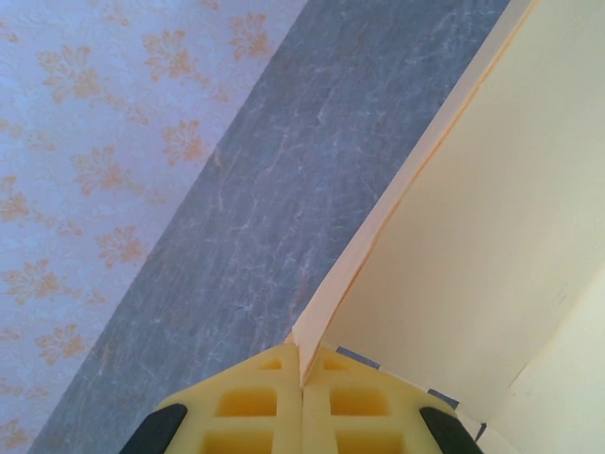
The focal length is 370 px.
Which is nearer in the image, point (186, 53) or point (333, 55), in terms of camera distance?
point (333, 55)

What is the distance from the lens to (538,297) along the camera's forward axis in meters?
0.10

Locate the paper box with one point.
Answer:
[473,246]

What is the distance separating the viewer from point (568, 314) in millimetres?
102

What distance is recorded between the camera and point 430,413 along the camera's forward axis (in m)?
0.06

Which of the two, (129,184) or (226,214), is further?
(129,184)

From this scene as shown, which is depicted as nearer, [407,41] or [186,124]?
[407,41]

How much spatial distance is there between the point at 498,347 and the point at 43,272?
454mm

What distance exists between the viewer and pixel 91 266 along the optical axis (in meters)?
0.43

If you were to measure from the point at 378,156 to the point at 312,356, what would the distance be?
0.677ft

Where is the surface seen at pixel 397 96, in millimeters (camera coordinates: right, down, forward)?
(74, -97, 274)

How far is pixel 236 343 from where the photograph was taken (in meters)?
0.29

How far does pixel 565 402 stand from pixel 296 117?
30.8 centimetres

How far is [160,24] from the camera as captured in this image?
1.223ft

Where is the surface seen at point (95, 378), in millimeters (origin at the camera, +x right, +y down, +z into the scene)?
(-236, 176, 430)

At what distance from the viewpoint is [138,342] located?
1.290 ft

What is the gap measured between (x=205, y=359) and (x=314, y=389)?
0.863 feet

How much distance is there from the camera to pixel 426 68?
0.869 ft
